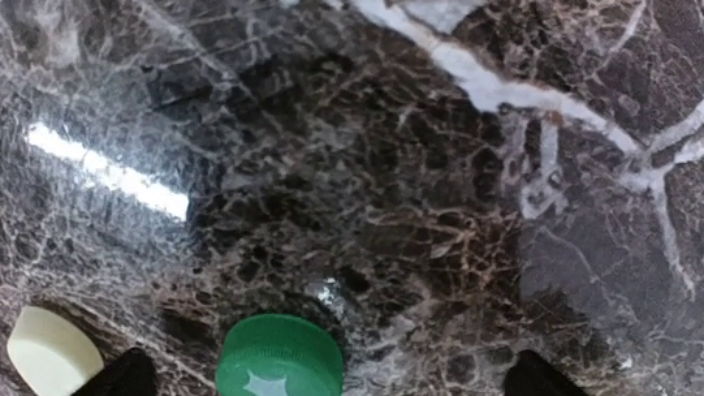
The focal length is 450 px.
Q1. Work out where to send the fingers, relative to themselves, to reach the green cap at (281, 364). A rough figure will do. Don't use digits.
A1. One centimetre left / one centimetre up / zero centimetres back

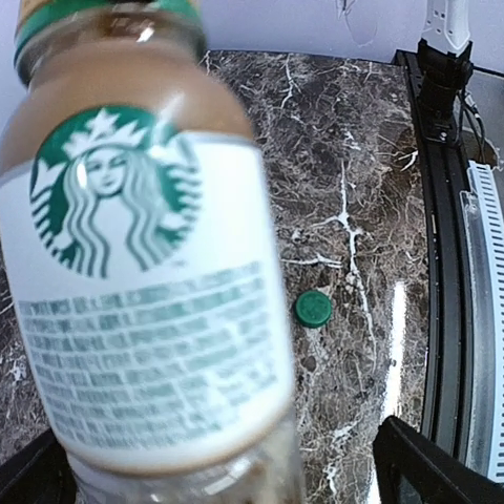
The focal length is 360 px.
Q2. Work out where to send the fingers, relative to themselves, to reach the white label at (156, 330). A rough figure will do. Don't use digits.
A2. One centimetre left / five centimetres up / one centimetre back

